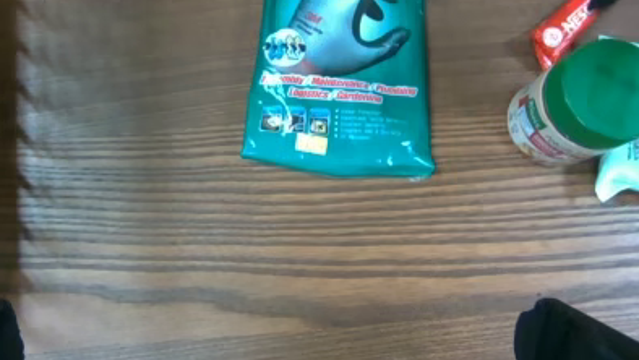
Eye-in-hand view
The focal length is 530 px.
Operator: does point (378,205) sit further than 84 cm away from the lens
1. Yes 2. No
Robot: 2. No
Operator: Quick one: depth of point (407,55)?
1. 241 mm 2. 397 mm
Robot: 2. 397 mm
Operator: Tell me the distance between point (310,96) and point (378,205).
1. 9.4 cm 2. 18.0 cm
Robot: 1. 9.4 cm
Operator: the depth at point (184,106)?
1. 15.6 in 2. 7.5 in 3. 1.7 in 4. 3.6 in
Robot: 1. 15.6 in
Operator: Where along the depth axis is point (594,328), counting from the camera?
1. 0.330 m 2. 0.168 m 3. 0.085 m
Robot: 3. 0.085 m
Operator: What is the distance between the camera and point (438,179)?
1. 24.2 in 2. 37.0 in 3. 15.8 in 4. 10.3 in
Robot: 3. 15.8 in
